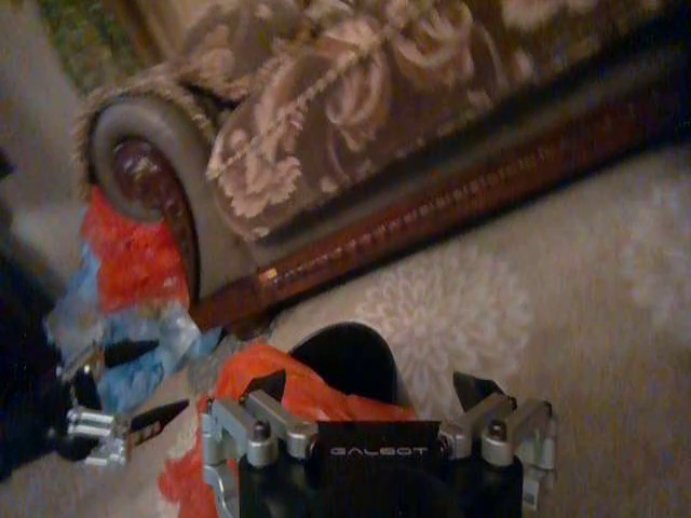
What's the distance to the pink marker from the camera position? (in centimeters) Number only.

not in view

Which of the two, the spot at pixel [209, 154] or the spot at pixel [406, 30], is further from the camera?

spot at pixel [209, 154]

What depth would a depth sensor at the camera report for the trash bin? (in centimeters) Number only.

49.2

